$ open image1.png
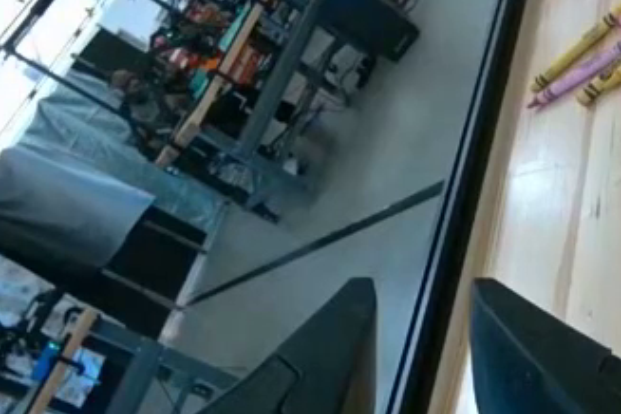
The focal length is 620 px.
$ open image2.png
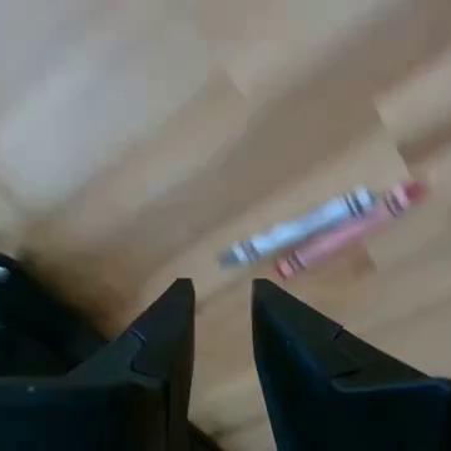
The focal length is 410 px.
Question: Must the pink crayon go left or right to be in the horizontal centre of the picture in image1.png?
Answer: left

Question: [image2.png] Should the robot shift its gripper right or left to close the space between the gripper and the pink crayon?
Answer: right

